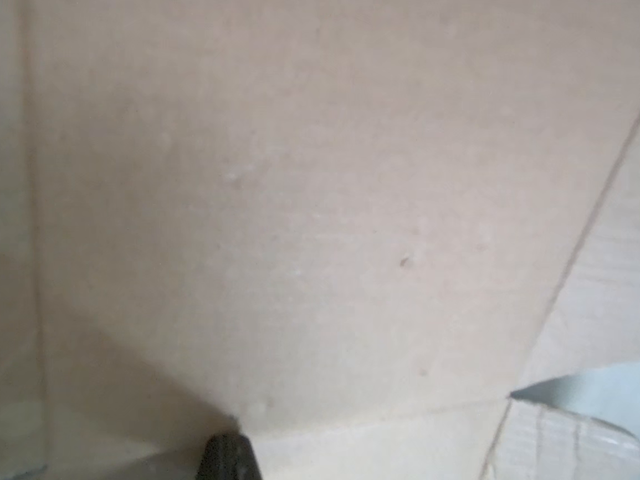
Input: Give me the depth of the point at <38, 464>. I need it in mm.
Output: Approximately 67 mm.
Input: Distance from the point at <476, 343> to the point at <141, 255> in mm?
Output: It comes to 98 mm.
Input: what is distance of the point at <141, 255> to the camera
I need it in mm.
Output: The camera is 64 mm from the point at <141, 255>.
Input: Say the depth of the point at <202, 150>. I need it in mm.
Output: The depth is 63 mm.
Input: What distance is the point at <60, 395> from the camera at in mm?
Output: Close to 64 mm.
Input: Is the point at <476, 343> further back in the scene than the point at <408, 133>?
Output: Yes.
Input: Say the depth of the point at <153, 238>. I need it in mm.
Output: Close to 64 mm.
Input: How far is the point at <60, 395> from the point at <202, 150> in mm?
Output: I'd say 54 mm.
